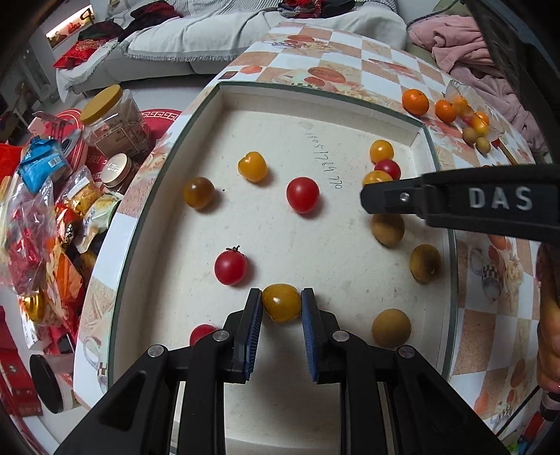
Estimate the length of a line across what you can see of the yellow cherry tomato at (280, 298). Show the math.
True size ≈ 2.2 cm
Edges: (275, 283), (288, 320)
Size in pixels = √((288 − 275)² + (320 − 283)²) = 39 px
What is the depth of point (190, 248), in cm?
14.2
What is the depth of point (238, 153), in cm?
17.1
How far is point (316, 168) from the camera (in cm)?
16.7
